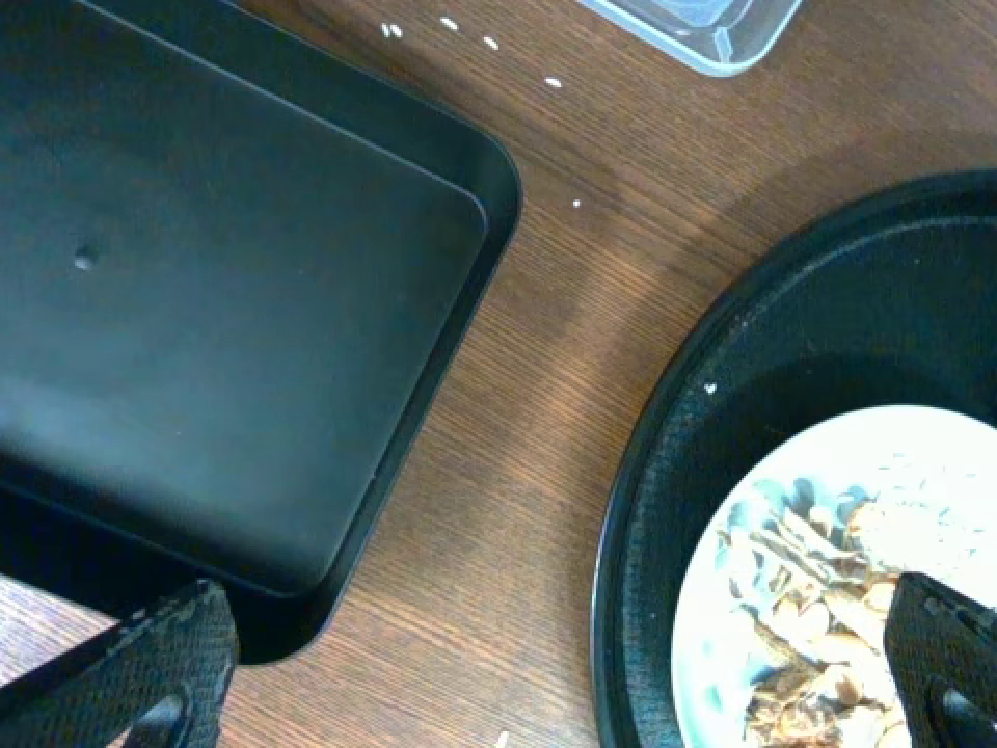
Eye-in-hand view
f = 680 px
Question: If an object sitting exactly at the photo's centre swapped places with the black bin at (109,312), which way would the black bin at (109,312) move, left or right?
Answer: right

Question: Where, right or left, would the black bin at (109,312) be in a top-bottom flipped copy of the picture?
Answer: left

